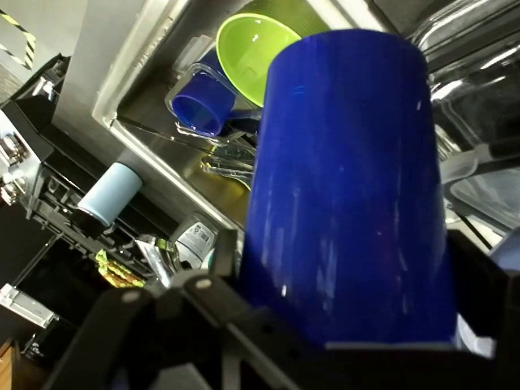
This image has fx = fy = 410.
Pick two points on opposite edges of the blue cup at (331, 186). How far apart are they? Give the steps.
Real size ≈ 6.3 cm
Edge pixels: (251, 188), (440, 185)
Size in the image = √((440 - 251)² + (188 - 185)²) = 189 px
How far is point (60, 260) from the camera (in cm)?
149.8
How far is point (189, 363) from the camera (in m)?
0.118
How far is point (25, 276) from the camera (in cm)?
142.9
